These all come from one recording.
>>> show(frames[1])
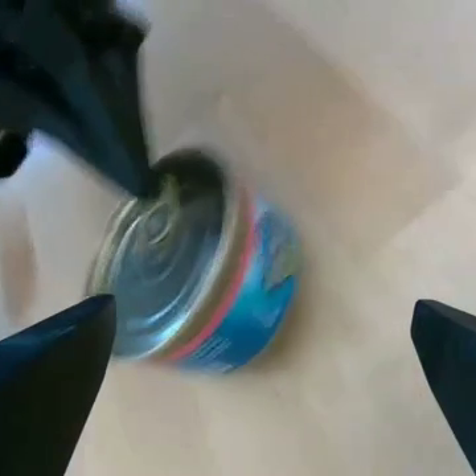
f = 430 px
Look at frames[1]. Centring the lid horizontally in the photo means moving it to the right.
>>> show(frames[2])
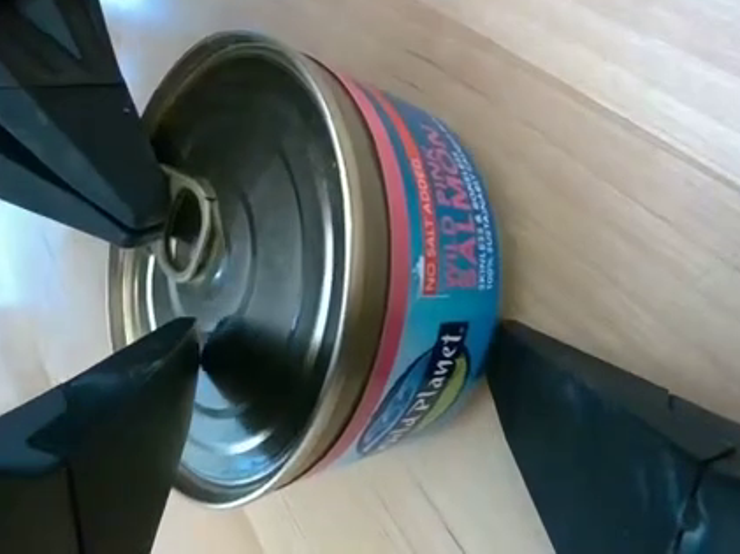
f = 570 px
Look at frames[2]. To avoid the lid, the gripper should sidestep right.
